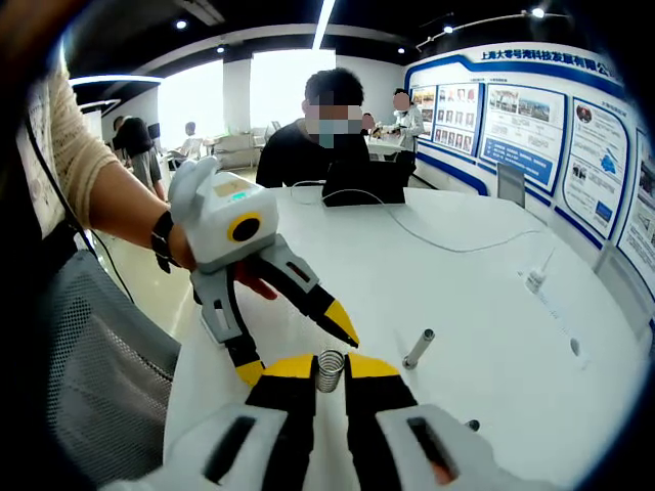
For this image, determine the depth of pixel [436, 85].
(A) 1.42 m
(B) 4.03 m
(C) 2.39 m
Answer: (C) 2.39 m
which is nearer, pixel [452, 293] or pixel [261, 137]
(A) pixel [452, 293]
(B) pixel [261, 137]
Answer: (A) pixel [452, 293]
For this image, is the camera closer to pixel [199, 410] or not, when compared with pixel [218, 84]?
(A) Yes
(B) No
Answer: (A) Yes
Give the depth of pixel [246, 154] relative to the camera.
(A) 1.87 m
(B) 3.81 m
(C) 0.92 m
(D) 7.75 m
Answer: (B) 3.81 m
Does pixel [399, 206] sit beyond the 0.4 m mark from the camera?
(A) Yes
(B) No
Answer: (A) Yes
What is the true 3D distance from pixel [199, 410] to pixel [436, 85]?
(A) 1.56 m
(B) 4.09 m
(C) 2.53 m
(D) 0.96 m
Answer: (B) 4.09 m
